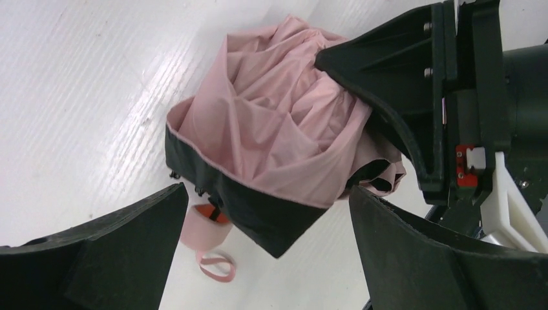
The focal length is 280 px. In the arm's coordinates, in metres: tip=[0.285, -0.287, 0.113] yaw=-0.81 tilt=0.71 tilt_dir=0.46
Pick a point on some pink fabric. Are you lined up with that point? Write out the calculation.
Pink fabric: pixel (271, 121)
Where the gripper would land if lowered vertically: (268, 189)
Error right in the picture ≈ 0.007 m
Error up in the picture ≈ 0.033 m
Picture right, in the arm's axes = (cos(yaw), sin(yaw)) = (cos(-0.81), sin(-0.81)) = (0.689, -0.724)
Picture up, in the arm's axes = (-sin(yaw), cos(yaw)) = (0.724, 0.689)
Move = error right × picture right + error up × picture up = 0.007 × (0.689, -0.724) + 0.033 × (0.724, 0.689) = (0.029, 0.018) m
Target = tip + move = (0.285, -0.287) + (0.029, 0.018) = (0.314, -0.269) m
Length of the move = √(0.029² + 0.018²) = 0.034 m
Lined up (within 0.02 m)? 0.034 ≥ 0.02, so no
